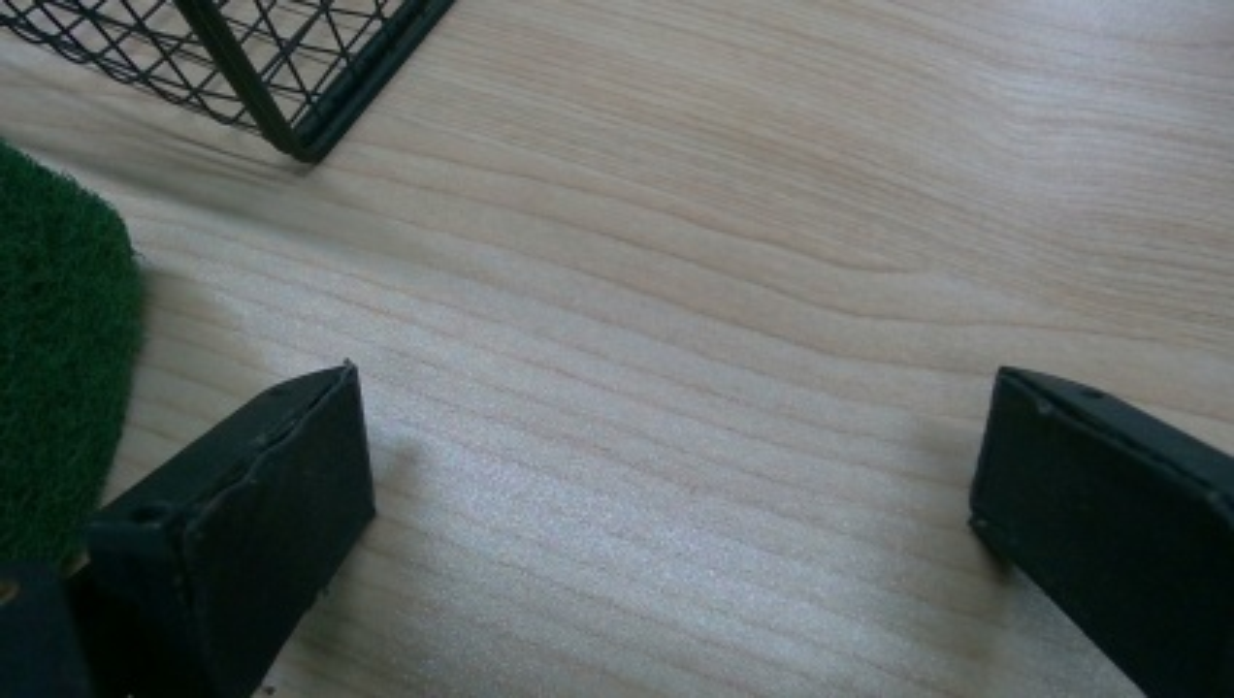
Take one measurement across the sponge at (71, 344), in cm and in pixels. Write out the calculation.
Physical span ≈ 5.5 cm
Edge pixels: (71, 181), (71, 556)
Span in pixels = 556 − 181 = 375 px
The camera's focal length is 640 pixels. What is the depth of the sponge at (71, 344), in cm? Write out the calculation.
Distance from the camera = focal length × physical span ÷ span in pixels = 640 × 5.5 ÷ 375 = 9.4 cm
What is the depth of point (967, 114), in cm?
13.3
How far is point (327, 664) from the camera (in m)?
0.087
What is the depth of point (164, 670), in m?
0.055
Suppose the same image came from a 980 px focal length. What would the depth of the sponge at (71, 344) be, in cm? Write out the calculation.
Distance from the camera = focal length × physical span ÷ span in pixels = 980 × 5.5 ÷ 375 = 14.4 cm
